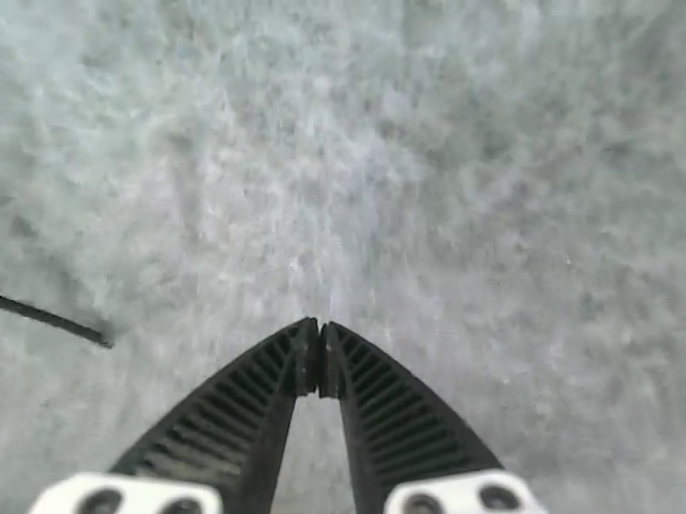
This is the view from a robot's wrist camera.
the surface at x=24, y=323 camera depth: 15.2 centimeters
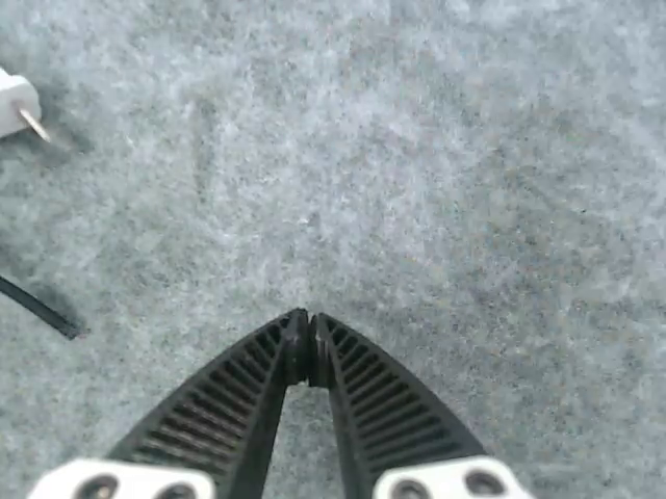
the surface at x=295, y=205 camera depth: 13.6 centimeters
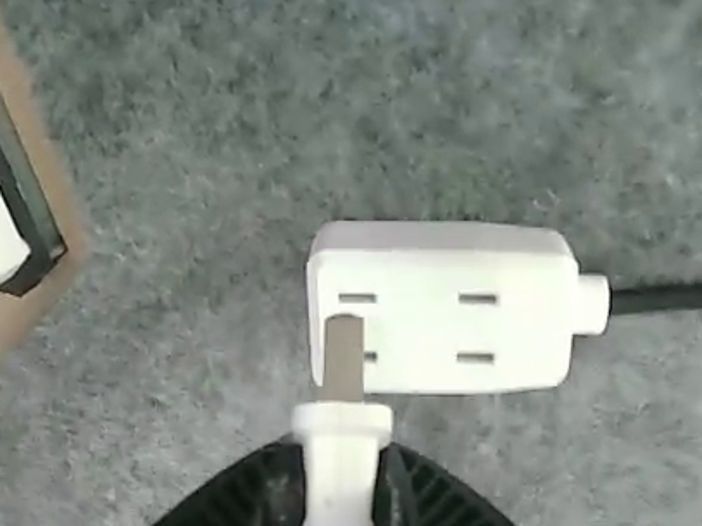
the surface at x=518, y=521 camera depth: 18.0 centimeters
